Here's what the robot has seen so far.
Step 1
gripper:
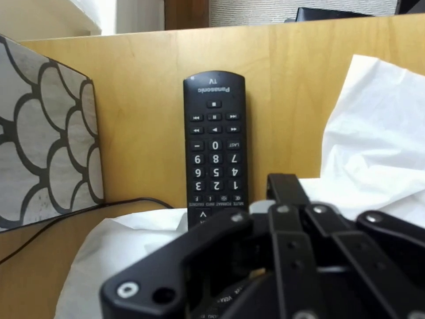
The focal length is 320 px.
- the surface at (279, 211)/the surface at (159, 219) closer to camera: the surface at (279, 211)
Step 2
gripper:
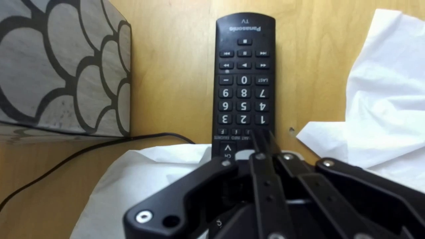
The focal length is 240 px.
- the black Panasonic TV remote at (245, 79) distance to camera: 19.8 cm
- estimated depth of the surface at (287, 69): 22.0 cm
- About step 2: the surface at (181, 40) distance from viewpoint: 23.4 cm
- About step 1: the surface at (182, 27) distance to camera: 112.6 cm
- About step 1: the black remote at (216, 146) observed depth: 25.7 cm
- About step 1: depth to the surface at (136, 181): 29.0 cm
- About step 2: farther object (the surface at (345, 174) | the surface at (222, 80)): the surface at (222, 80)
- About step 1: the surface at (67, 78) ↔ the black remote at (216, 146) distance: 12.6 cm
